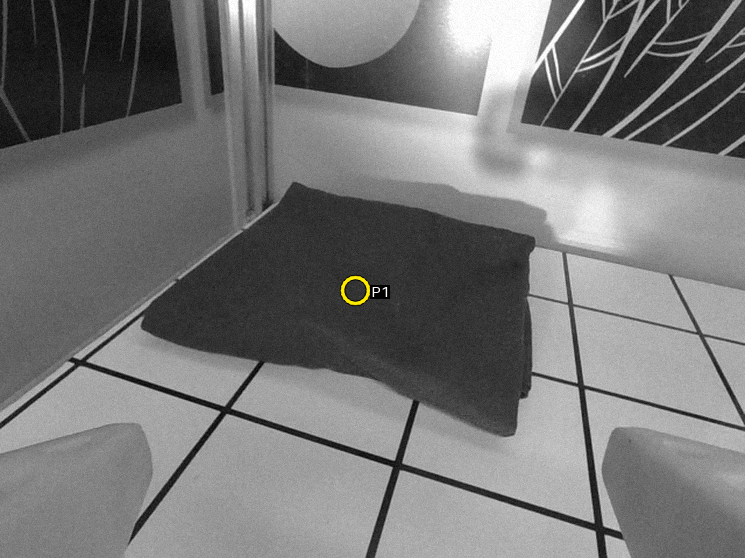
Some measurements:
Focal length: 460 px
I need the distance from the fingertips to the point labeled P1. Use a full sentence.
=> Distance from the claw tips to the point labeled P1 is estimated at 9.1 inches.
